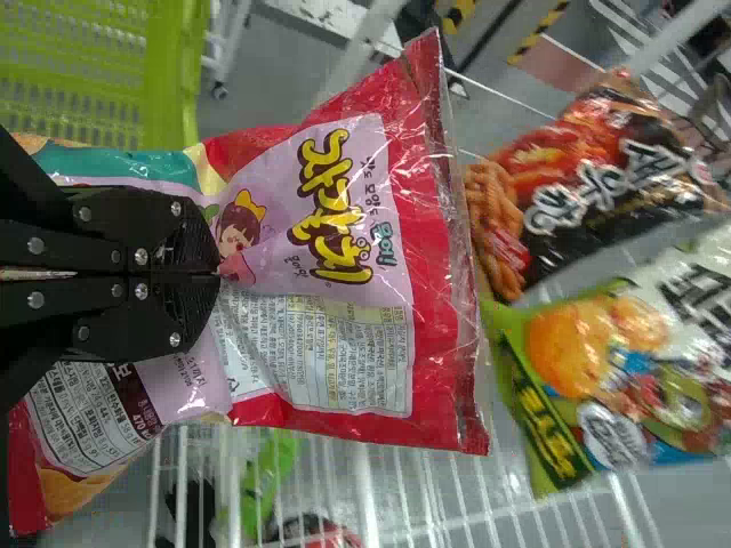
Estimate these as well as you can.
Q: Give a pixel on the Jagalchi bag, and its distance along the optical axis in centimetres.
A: (440, 341), 15.5 centimeters
